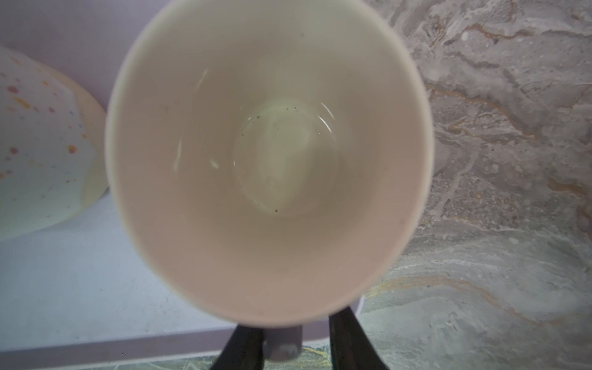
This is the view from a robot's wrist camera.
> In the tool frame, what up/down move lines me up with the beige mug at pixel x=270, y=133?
For the arm to point straight at the beige mug at pixel x=270, y=133, its up/down shift in the gripper's own frame is 0.054 meters up.
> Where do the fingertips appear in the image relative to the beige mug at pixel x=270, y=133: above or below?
The fingertips appear below the beige mug at pixel x=270, y=133 in the image.
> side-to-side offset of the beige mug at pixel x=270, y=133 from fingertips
Compared with the fingertips, the beige mug at pixel x=270, y=133 sits off to the side by 0.018 meters to the left.
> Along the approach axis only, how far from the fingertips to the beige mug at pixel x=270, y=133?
Projected onto the approach axis, the distance from the fingertips to the beige mug at pixel x=270, y=133 comes to 0.070 meters.
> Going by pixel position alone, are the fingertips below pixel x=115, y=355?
No.
